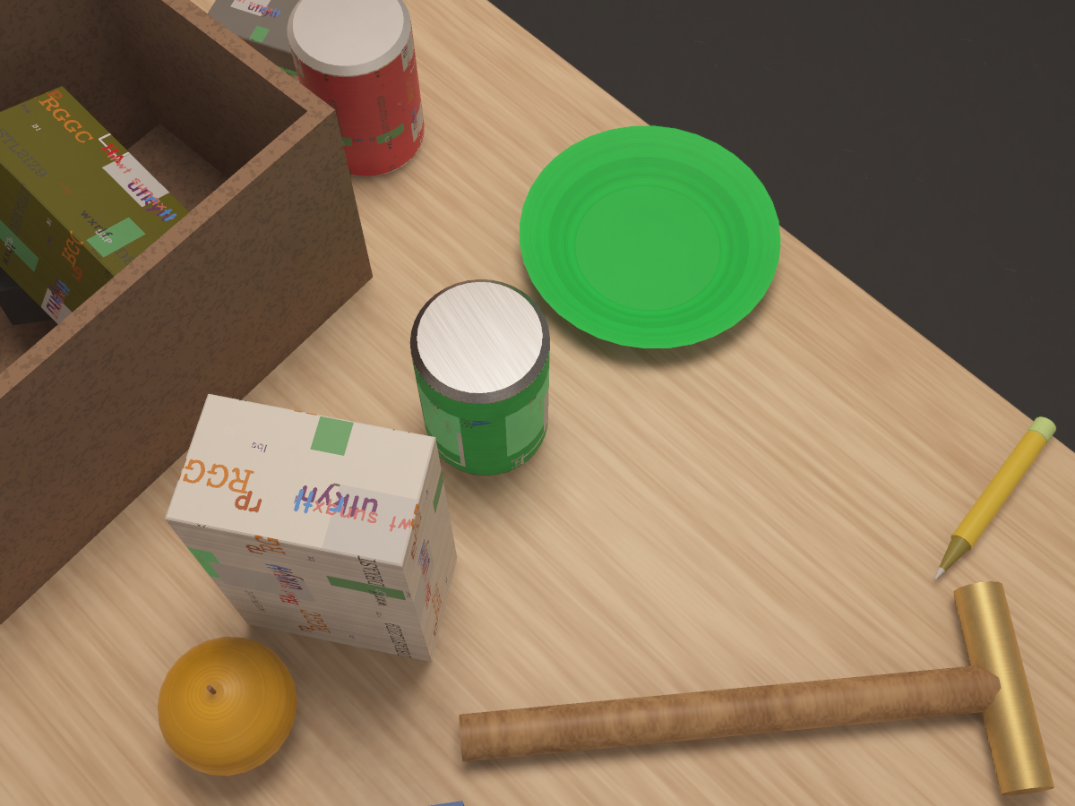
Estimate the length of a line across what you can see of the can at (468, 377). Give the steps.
Actual size ~ 7.0 cm
Endpoints: (416, 377), (548, 377)
Apparent size = 548 - 416 = 132 px
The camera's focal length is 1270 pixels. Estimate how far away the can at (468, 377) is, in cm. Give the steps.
Distance from the camera = focal length * actual size / apparent size = 1270 * 7.0 / 132 = 67.3 cm
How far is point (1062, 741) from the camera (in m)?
0.690
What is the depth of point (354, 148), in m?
0.809
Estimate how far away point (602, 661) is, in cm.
70.8
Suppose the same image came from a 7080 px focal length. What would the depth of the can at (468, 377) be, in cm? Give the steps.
Distance from the camera = focal length * actual size / apparent size = 7080 * 7.0 / 132 = 375.5 cm
